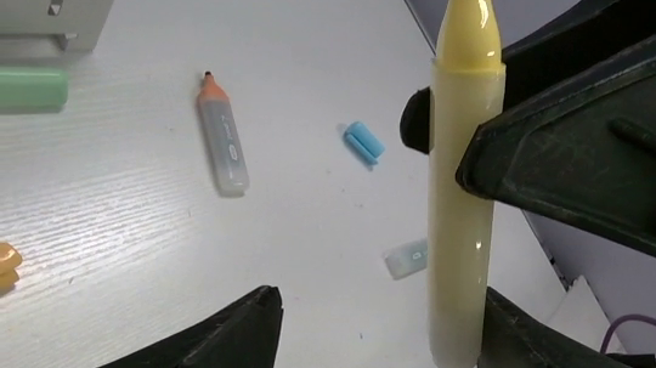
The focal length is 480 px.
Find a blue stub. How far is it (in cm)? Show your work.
Position in the image: (362, 143)
Opposite edges: (347, 126), (379, 157)
Span in pixels = sqrt((379 - 347)^2 + (157 - 126)^2) = 45 px
Real span: about 4.4 cm
Depth = focal length * real span / span in pixels = 480 * 4.4 / 45 = 46.9 cm
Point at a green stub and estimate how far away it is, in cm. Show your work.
Position in the image: (30, 90)
Opposite edges: (34, 67), (34, 113)
Span in pixels = 113 - 67 = 46 px
Real span: about 2.8 cm
Depth = focal length * real span / span in pixels = 480 * 2.8 / 46 = 29.2 cm
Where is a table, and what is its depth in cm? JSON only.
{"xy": [146, 284], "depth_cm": 29.6}
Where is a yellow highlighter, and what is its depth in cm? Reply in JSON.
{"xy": [463, 260], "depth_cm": 11.2}
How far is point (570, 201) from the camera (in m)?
0.106
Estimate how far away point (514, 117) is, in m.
0.093
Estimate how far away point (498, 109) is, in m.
0.097
